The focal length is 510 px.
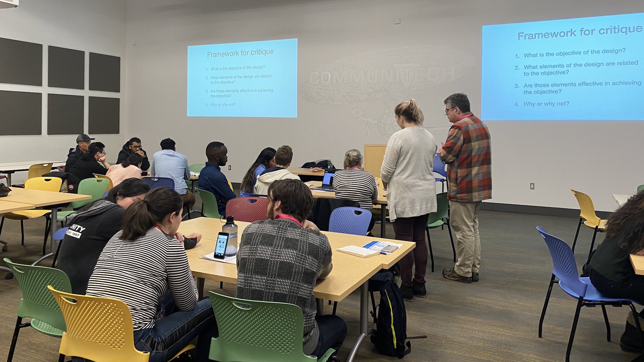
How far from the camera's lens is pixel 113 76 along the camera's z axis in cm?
1100

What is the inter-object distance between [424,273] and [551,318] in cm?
99

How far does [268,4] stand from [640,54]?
6.22 meters

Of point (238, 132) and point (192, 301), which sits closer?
point (192, 301)

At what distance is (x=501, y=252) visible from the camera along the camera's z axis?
5.64 meters

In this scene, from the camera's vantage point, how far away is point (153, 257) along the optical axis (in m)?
2.15

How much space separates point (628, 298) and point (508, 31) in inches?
229

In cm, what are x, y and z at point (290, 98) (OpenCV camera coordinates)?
(-60, -155, 962)

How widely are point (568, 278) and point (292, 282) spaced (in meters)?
1.80

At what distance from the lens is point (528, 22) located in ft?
25.0

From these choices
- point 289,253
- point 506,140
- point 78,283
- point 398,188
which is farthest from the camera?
point 506,140

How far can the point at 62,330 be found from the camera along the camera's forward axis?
7.91 feet

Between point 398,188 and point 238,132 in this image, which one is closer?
point 398,188

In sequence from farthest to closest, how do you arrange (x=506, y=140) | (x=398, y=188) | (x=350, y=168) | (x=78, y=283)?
1. (x=506, y=140)
2. (x=350, y=168)
3. (x=398, y=188)
4. (x=78, y=283)

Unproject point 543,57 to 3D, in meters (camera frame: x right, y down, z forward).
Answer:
(3.26, -1.82, 7.55)

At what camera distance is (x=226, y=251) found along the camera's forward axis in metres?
2.81

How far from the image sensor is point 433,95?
27.4 ft

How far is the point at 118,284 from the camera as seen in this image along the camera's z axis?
6.98ft

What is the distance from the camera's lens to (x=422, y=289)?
418cm

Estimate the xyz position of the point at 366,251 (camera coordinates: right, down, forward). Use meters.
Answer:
(0.26, 0.41, 2.96)

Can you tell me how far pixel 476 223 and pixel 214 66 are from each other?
7.22m

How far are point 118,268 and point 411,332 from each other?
2062 mm

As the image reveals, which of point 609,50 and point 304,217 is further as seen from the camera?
point 609,50
